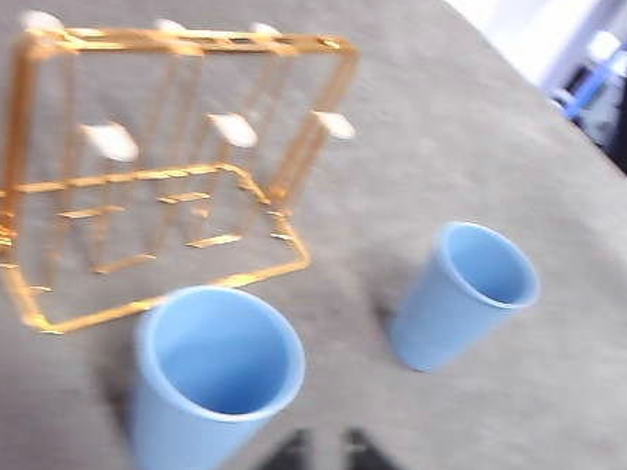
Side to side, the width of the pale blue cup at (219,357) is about 10.9 cm.
